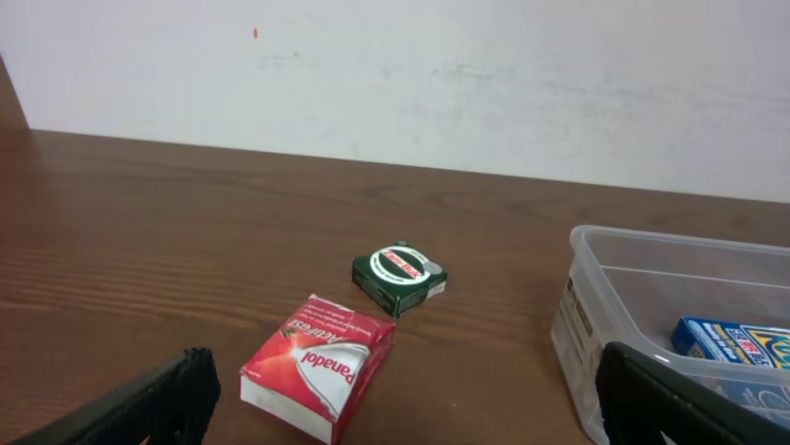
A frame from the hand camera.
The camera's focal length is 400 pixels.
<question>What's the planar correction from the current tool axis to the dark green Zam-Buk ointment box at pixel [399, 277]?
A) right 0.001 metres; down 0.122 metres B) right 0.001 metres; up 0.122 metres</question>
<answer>A</answer>
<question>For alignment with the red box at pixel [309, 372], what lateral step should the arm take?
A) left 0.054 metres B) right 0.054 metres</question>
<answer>A</answer>
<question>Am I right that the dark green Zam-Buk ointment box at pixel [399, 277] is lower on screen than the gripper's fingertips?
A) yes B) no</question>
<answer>B</answer>
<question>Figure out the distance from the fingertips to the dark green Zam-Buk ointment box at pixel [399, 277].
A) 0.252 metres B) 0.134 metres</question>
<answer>A</answer>
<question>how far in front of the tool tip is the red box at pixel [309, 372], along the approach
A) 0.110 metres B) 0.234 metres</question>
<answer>A</answer>
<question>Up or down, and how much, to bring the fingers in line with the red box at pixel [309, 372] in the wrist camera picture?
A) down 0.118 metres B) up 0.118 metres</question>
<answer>A</answer>
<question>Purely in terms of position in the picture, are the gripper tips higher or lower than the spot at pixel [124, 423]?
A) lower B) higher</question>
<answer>B</answer>
